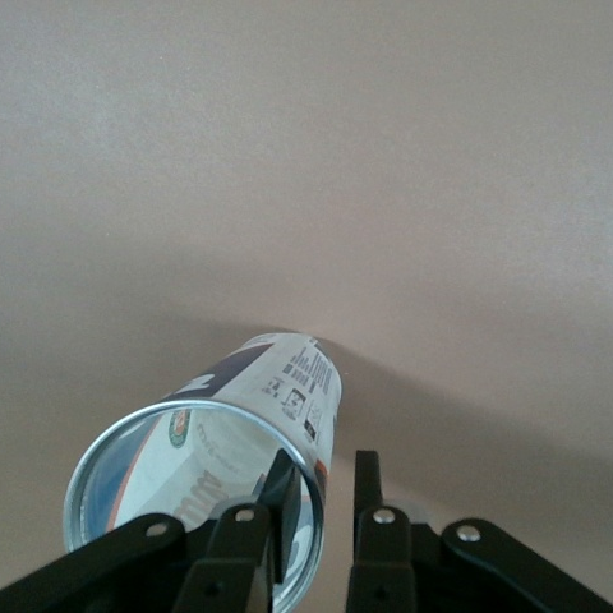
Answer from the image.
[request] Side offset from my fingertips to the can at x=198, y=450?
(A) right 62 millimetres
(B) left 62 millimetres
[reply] B
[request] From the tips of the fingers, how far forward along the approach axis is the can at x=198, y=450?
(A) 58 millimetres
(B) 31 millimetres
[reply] A
